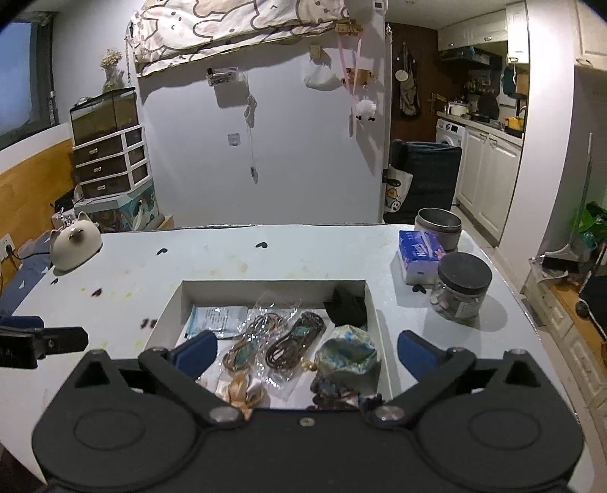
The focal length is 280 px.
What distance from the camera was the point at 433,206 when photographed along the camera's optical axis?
135.9 centimetres

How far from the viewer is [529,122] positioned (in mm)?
1210

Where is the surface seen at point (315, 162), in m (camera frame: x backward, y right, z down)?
(-1.211, 0.024, -0.455)

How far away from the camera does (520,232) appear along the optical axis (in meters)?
1.507

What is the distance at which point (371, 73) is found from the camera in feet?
3.138

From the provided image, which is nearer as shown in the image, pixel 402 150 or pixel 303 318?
pixel 303 318

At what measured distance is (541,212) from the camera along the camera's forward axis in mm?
1253

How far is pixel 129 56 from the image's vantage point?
86.1 cm

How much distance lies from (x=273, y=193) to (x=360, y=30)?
850 mm

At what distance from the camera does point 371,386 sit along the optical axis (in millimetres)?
335

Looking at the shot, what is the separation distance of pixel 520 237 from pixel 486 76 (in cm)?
192.7

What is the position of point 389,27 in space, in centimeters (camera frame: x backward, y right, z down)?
(-86.2, 34.2, -101.9)

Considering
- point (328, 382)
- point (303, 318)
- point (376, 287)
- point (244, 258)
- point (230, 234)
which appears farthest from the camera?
point (230, 234)

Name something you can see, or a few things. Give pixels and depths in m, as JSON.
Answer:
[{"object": "soft patterned pouch", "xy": [347, 355], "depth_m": 0.335}, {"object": "shared tray", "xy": [273, 284], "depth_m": 0.458}]

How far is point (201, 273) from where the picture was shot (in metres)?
0.563

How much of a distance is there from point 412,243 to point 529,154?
1.578 meters

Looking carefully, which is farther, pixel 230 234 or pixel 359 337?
pixel 230 234

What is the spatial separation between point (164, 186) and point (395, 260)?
123.7 cm
